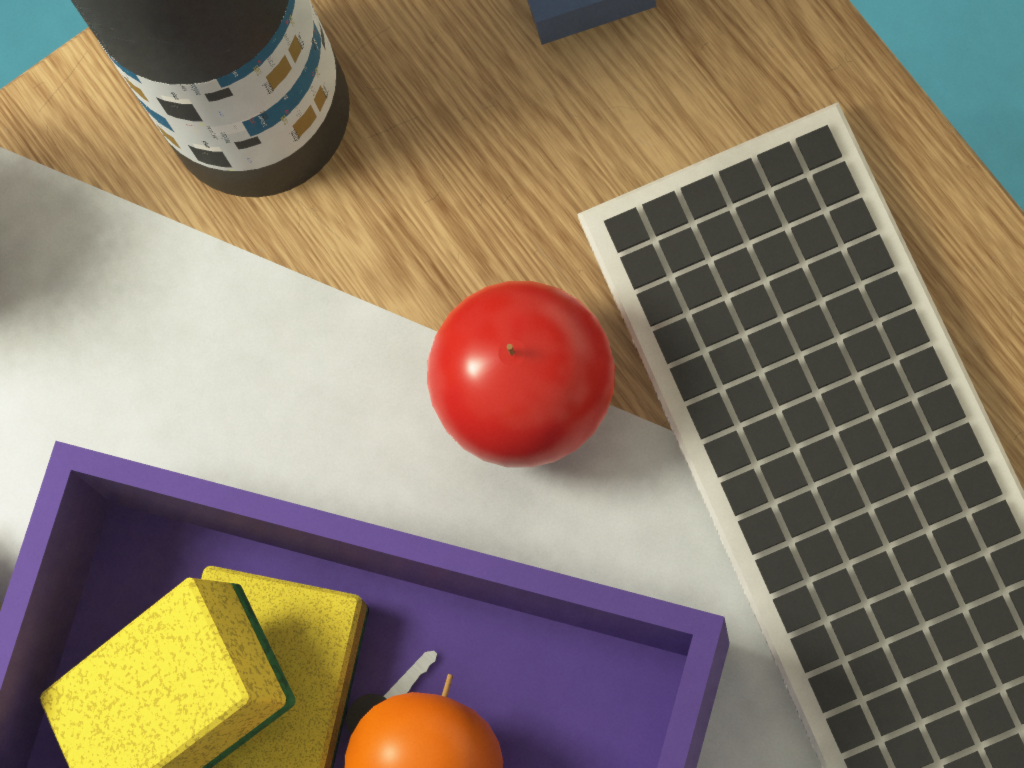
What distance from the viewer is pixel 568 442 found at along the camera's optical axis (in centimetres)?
123.4

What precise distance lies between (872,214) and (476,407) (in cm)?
20.7

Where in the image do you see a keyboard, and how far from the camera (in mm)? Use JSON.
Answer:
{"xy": [832, 444], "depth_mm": 1253}

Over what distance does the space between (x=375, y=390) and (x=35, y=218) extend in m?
0.185

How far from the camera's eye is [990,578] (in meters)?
1.232

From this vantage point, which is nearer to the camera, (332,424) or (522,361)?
(522,361)

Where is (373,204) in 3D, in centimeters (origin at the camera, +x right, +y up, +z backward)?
(-6.5, 8.4, -132.1)

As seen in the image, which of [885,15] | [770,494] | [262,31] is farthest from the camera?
[885,15]

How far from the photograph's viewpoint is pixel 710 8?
132.7 centimetres

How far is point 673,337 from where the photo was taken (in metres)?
1.272

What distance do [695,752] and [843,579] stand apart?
4.00 inches

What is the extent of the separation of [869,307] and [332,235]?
0.252 metres

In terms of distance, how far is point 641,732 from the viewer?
1.245m

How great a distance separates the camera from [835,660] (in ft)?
4.046

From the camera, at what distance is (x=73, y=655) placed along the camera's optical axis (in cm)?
128.0

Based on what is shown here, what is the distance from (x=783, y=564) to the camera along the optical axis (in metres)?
1.243

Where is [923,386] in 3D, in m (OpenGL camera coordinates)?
(0.182, -0.001, -1.255)

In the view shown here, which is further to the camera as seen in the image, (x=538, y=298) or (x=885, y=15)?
(x=885, y=15)
